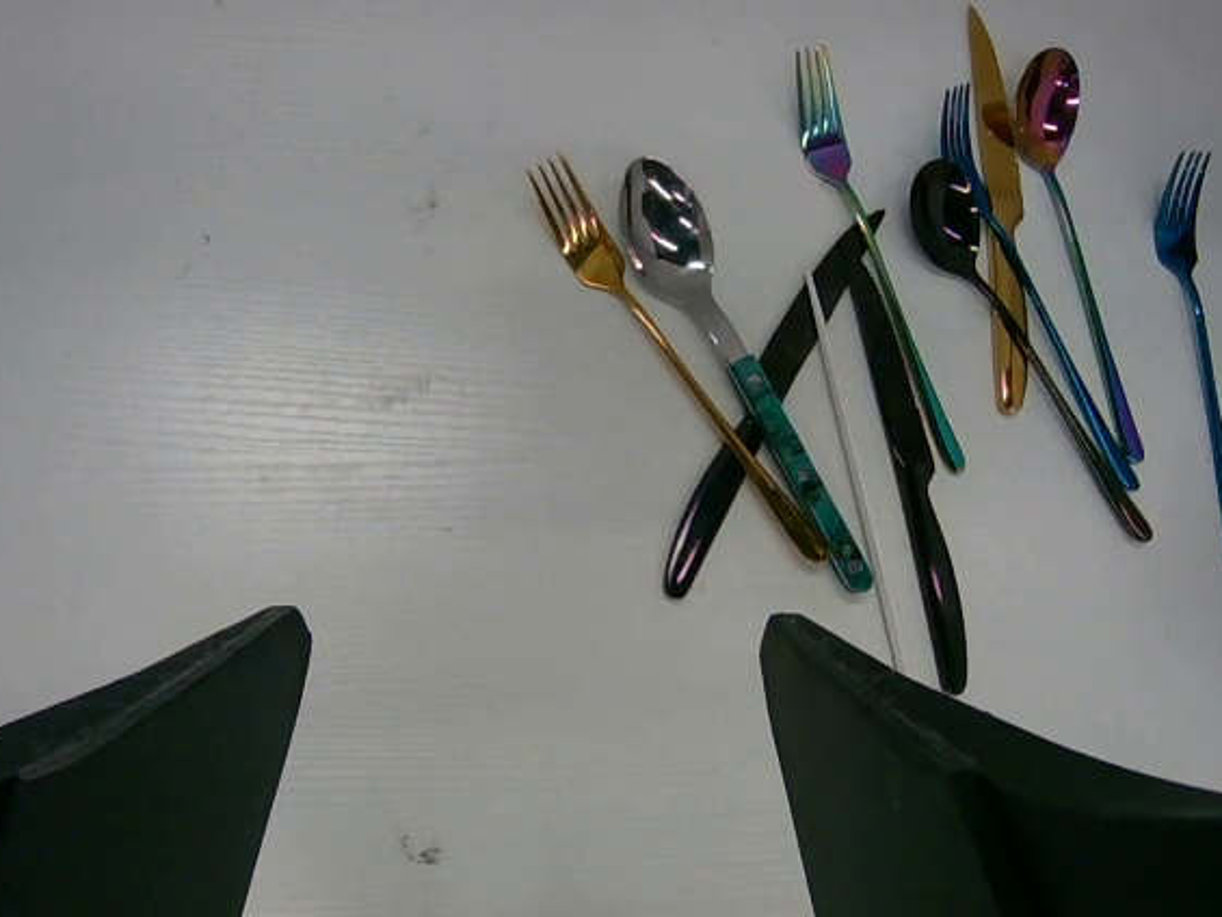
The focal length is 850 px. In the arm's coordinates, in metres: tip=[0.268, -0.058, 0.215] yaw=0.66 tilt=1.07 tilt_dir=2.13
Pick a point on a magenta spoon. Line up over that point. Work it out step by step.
Magenta spoon: at (1052, 98)
Where the gripper would land: (456, 659)
Gap right in the picture ≈ 0.278 m
Gap up in the picture ≈ 0.274 m
Picture right, in the arm's axes = (cos(yaw), sin(yaw)) = (cos(0.66), sin(0.66)) = (0.790, 0.613)
Picture up, in the arm's axes = (-sin(yaw), cos(yaw)) = (-0.613, 0.790)
Move = gap right × picture right + gap up × picture up = 0.278 × (0.790, 0.613) + 0.274 × (-0.613, 0.790) = (0.052, 0.387) m
Target = tip + move = (0.268, -0.058) + (0.052, 0.387) = (0.320, 0.329) m
Length of the move = √(0.052² + 0.387²) = 0.390 m
Lined up already (within 0.02 m)? 0.390 ≥ 0.02, so no
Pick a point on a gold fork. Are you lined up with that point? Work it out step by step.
Gold fork: at (598, 264)
Where the gripper would land: (456, 659)
Gap right in the picture ≈ 0.057 m
Gap up in the picture ≈ 0.172 m
Picture right, in the arm's axes = (cos(yaw), sin(yaw)) = (cos(0.66), sin(0.66)) = (0.790, 0.613)
Picture up, in the arm's axes = (-sin(yaw), cos(yaw)) = (-0.613, 0.790)
Move = gap right × picture right + gap up × picture up = 0.057 × (0.790, 0.613) + 0.172 × (-0.613, 0.790) = (-0.060, 0.171) m
Target = tip + move = (0.268, -0.058) + (-0.060, 0.171) = (0.208, 0.113) m
Length of the move = √((-0.060)² + 0.171²) = 0.181 m
Lined up (within 0.02 m)? 0.181 ≥ 0.02, so no
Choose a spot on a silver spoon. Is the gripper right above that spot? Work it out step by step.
Silver spoon: at (671, 228)
Where the gripper would land: (456, 659)
Gap right in the picture ≈ 0.084 m
Gap up in the picture ≈ 0.184 m
Picture right, in the arm's axes = (cos(yaw), sin(yaw)) = (cos(0.66), sin(0.66)) = (0.790, 0.613)
Picture up, in the arm's axes = (-sin(yaw), cos(yaw)) = (-0.613, 0.790)
Move = gap right × picture right + gap up × picture up = 0.084 × (0.790, 0.613) + 0.184 × (-0.613, 0.790) = (-0.046, 0.197) m
Target = tip + move = (0.268, -0.058) + (-0.046, 0.197) = (0.222, 0.139) m
Length of the move = √((-0.046)² + 0.197²) = 0.202 m
Lined up (within 0.02 m)? 0.202 ≥ 0.02, so no
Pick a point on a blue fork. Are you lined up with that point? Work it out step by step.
Blue fork: at (1201, 325)
Where the gripper would land: (456, 659)
Gap right in the picture ≈ 0.372 m
Gap up in the picture ≈ 0.172 m
Picture right, in the arm's axes = (cos(yaw), sin(yaw)) = (cos(0.66), sin(0.66)) = (0.790, 0.613)
Picture up, in the arm's axes = (-sin(yaw), cos(yaw)) = (-0.613, 0.790)
Move = gap right × picture right + gap up × picture up = 0.372 × (0.790, 0.613) + 0.172 × (-0.613, 0.790) = (0.188, 0.364) m
Target = tip + move = (0.268, -0.058) + (0.188, 0.364) = (0.456, 0.306) m
Length of the move = √(0.188² + 0.364²) = 0.410 m
Lined up (within 0.02 m)? 0.410 ≥ 0.02, so no
